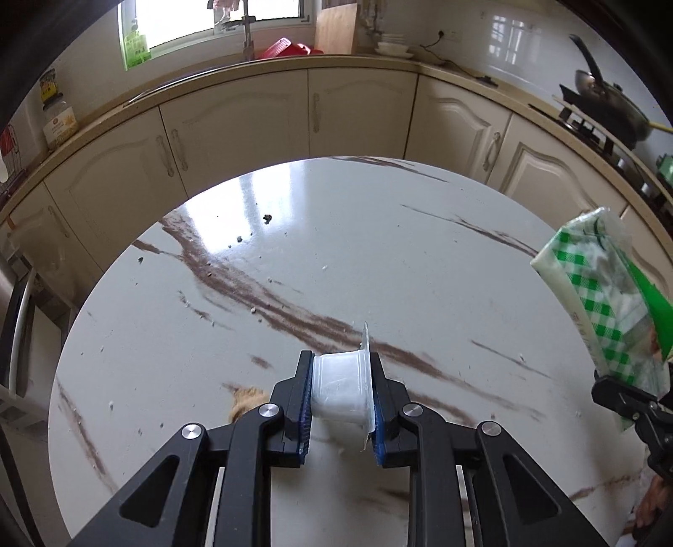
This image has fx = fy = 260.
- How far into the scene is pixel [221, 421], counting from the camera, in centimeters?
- approx. 11.7 centimeters
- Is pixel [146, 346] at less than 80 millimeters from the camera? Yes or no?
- no
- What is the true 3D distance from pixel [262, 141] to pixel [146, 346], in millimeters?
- approx. 694 millimeters
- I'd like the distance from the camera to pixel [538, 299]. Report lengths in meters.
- approx. 0.173 meters
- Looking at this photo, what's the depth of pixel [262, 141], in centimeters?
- approx. 64.5 centimeters
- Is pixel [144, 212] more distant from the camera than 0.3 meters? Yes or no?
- yes
